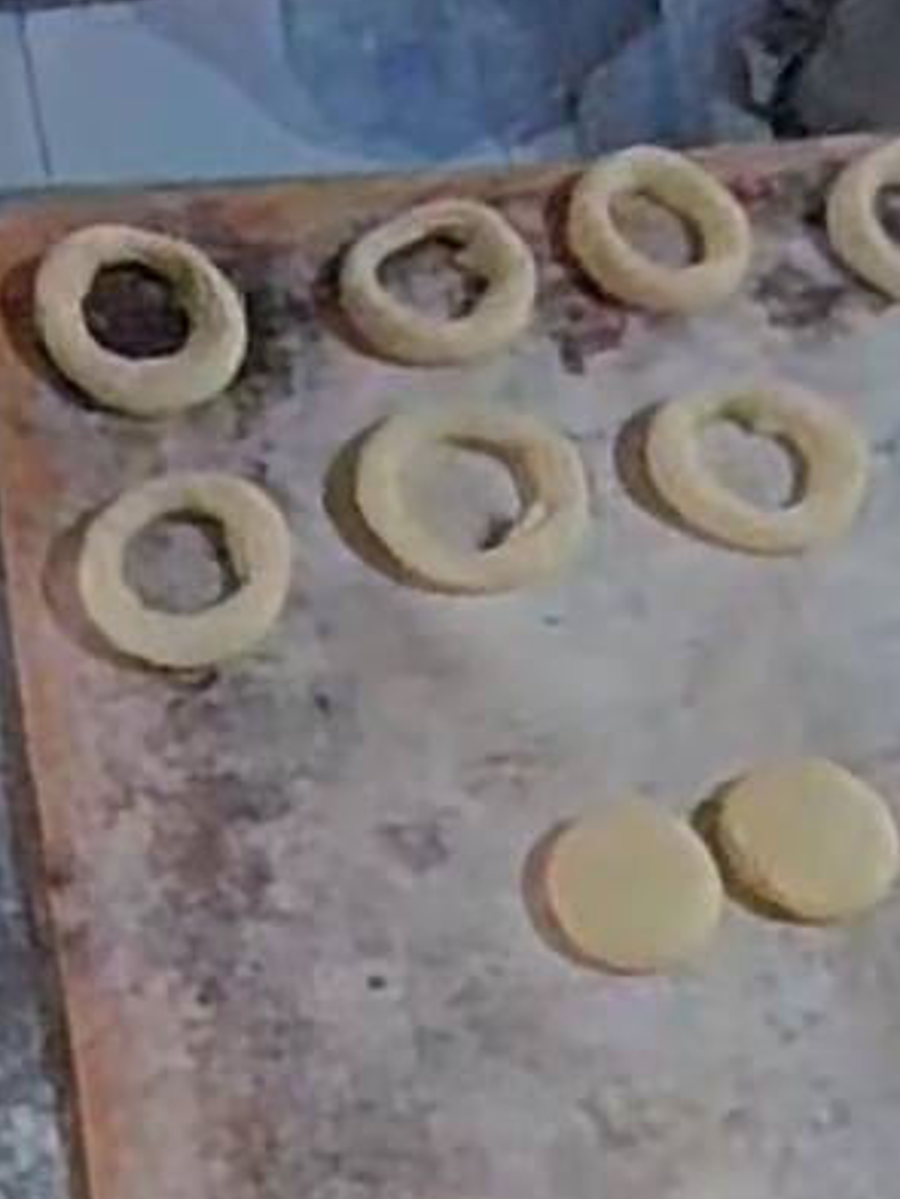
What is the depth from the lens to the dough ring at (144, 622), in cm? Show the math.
Edges: (74, 573), (291, 573)
Real size parallel to the image plane: about 6.0 cm
Size in the image = 291 - 74 = 217 px
Focal length: about 2210 px
Depth = focal length * real size / size in the image = 2210 * 6.0 / 217 = 61.1 cm
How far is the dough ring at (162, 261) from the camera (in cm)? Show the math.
Edges: (32, 320), (247, 322)
Real size parallel to the image plane: about 6.4 cm
Size in the image = sqrt((247 - 32)^2 + (322 - 320)^2) = 215 px
Depth = focal length * real size / size in the image = 2210 * 6.4 / 215 = 65.8 cm
